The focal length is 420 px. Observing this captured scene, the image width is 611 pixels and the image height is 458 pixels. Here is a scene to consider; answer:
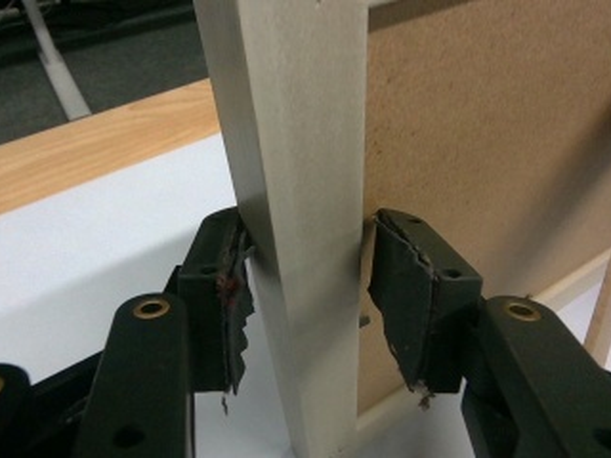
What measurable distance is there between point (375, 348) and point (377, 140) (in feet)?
0.303

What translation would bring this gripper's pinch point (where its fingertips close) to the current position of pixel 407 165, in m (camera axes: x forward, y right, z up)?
(0.005, 0.027, 0.020)

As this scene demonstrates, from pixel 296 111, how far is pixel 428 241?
0.039 metres

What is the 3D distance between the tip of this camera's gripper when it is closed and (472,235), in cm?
8.7

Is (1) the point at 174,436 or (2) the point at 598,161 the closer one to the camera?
(1) the point at 174,436

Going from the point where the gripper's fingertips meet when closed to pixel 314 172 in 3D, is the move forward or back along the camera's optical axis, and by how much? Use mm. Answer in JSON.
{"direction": "back", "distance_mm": 31}

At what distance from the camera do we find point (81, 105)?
4.113ft

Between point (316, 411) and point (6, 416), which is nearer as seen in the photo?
point (6, 416)

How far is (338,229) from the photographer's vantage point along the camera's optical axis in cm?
9.2

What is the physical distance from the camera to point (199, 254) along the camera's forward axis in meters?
0.082

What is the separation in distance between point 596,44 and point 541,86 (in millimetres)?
30

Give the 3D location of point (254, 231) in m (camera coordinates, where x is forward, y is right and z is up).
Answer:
(0.093, -0.012, -0.001)

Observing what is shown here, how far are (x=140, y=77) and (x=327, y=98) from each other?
156.5 centimetres

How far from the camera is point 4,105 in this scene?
4.105 feet

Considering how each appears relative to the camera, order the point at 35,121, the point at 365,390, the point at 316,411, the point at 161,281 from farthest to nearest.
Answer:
the point at 35,121 → the point at 161,281 → the point at 365,390 → the point at 316,411

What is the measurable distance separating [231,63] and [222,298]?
0.136 feet

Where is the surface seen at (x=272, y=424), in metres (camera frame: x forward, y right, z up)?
(0.191, -0.016, -0.091)

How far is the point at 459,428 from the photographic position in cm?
20.0

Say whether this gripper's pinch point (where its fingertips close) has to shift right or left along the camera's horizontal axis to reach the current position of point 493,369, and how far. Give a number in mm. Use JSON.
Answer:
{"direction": "right", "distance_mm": 28}

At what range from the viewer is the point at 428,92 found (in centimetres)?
10.4

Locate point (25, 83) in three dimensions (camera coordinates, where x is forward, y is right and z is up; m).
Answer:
(1.332, -0.952, 0.498)

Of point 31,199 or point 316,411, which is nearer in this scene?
point 316,411

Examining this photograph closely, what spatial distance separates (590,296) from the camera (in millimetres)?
256

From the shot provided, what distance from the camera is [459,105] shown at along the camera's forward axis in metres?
0.116

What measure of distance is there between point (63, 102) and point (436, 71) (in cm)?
145.5

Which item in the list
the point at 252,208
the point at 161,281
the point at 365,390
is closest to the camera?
the point at 252,208

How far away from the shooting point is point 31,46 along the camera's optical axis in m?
1.466
